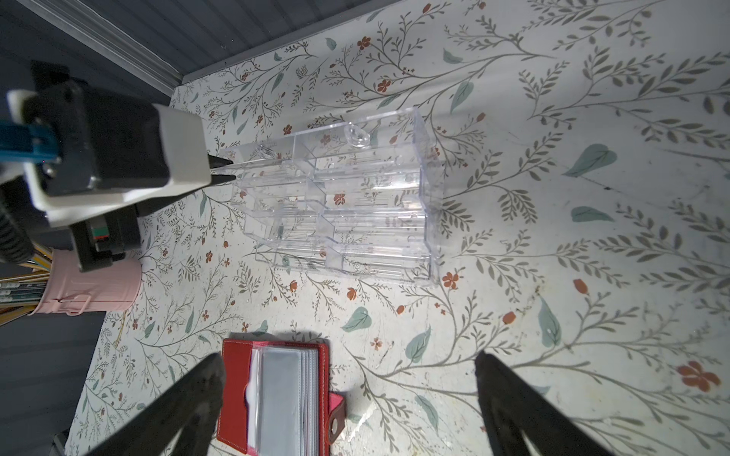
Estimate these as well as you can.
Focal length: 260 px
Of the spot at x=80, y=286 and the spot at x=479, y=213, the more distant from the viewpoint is the spot at x=80, y=286.
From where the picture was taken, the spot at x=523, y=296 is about 193 millimeters away.
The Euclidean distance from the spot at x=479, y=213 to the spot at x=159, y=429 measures 228 millimeters.
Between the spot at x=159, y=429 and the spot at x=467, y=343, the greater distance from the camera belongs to the spot at x=467, y=343.
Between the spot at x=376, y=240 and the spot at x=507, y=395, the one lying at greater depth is the spot at x=376, y=240.
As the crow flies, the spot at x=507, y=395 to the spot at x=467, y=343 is 131 millimeters.
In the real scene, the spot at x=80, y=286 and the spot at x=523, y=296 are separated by 599 millimeters, point to point.
